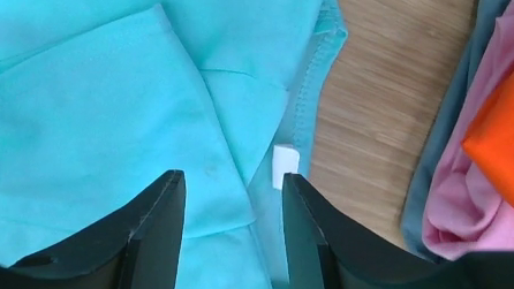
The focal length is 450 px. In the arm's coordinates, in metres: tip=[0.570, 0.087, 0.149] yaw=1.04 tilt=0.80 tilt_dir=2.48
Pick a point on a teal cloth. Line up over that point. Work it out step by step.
Teal cloth: pixel (48, 71)
Going straight down, the gripper lands at: (205, 137)
Error right in the image ≈ -0.090 m
Error up in the image ≈ 0.037 m
Image right, in the arm's axes = (cos(yaw), sin(yaw)) = (cos(1.04), sin(1.04)) = (0.506, 0.862)
Image up, in the arm's axes = (-sin(yaw), cos(yaw)) = (-0.862, 0.506)
Move = error right * image right + error up * image up = -0.090 * (0.506, 0.862) + 0.037 * (-0.862, 0.506) = (-0.077, -0.059) m
New position = tip + move = (0.570, 0.087) + (-0.077, -0.059) = (0.493, 0.028) m
Length of the move = sqrt((-0.077)^2 + (-0.059)^2) = 0.097 m
Already lined up (within 0.02 m)? 0.097 >= 0.02, so no
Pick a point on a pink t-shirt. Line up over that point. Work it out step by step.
Pink t-shirt: pixel (469, 218)
Going straight down, the gripper lands at: (205, 137)
Error right in the image ≈ 0.135 m
Error up in the image ≈ -0.037 m
Image right, in the arm's axes = (cos(yaw), sin(yaw)) = (cos(1.04), sin(1.04)) = (0.506, 0.862)
Image up, in the arm's axes = (-sin(yaw), cos(yaw)) = (-0.862, 0.506)
Move = error right * image right + error up * image up = 0.135 * (0.506, 0.862) + (-0.037) * (-0.862, 0.506) = (0.100, 0.098) m
New position = tip + move = (0.570, 0.087) + (0.100, 0.098) = (0.670, 0.185) m
Length of the move = sqrt(0.100^2 + 0.098^2) = 0.140 m
Already lined up (within 0.02 m)? 0.140 >= 0.02, so no
